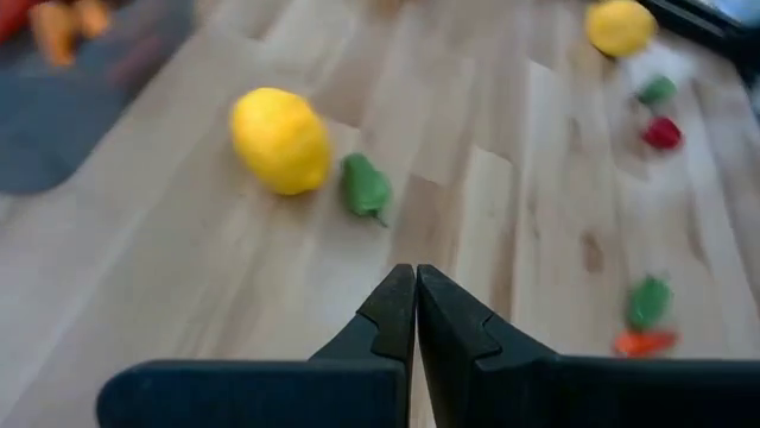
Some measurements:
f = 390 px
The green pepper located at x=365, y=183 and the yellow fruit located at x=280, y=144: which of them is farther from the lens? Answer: The green pepper.
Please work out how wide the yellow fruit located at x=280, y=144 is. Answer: 4.7cm.
